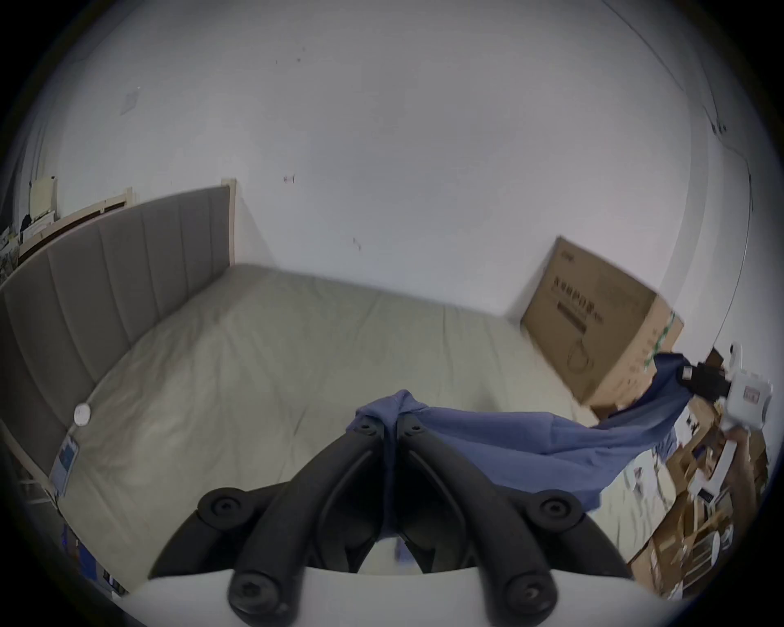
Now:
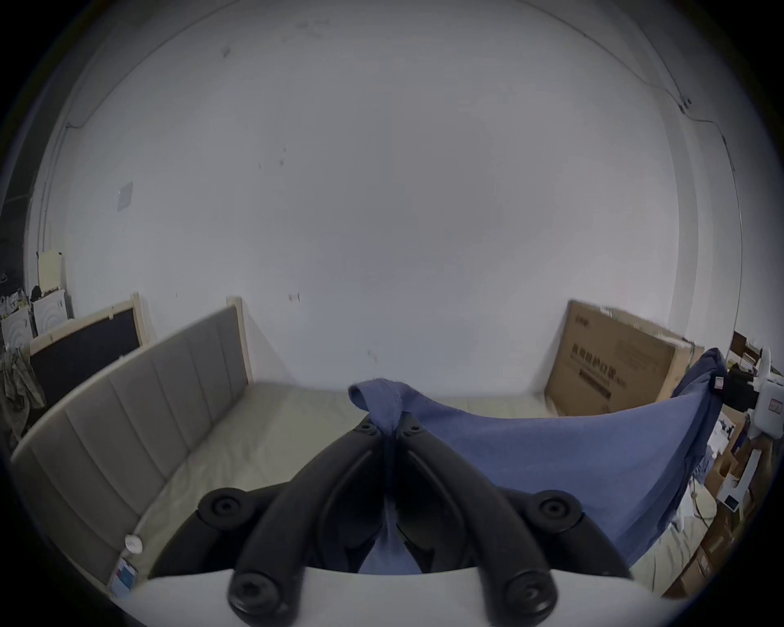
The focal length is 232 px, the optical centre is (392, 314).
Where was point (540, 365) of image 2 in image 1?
[520, 291]
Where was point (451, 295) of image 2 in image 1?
[443, 196]
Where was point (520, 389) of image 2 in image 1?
[498, 311]
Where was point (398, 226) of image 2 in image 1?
[402, 124]
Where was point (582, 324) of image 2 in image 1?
[567, 259]
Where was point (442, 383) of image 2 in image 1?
[422, 284]
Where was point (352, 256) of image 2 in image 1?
[353, 144]
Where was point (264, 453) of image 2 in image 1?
[234, 319]
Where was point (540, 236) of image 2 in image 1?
[538, 166]
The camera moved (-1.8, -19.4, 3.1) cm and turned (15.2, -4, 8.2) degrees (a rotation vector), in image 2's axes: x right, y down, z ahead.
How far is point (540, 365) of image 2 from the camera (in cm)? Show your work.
Match in image 1: (520, 291)
Lens distortion: too large to triangulate
Depth by eye: about 100.4 cm
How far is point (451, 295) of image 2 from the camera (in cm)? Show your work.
Match in image 1: (443, 196)
Lens distortion: too large to triangulate
Depth by eye: about 90.4 cm
